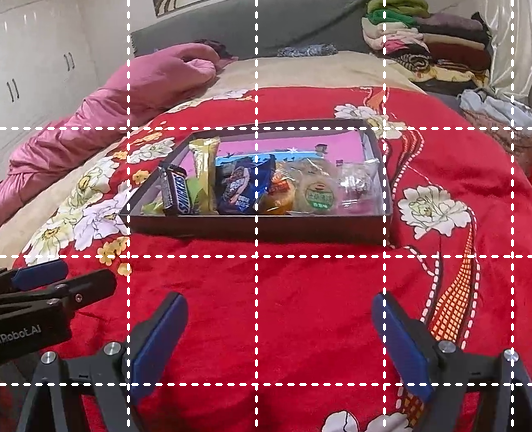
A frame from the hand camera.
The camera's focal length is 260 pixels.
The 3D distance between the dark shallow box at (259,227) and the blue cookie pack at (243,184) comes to 4 cm.
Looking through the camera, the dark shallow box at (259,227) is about 23 cm away.
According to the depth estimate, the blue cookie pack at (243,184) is 24 cm from the camera.
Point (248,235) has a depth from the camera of 24 cm.
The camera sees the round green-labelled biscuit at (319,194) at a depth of 22 cm.
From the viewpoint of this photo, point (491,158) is 26 cm away.
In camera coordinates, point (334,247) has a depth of 22 cm.
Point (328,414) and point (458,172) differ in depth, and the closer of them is point (328,414).
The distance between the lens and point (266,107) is 56 cm.
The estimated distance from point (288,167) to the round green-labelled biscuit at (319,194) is 8 cm.
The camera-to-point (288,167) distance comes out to 28 cm.
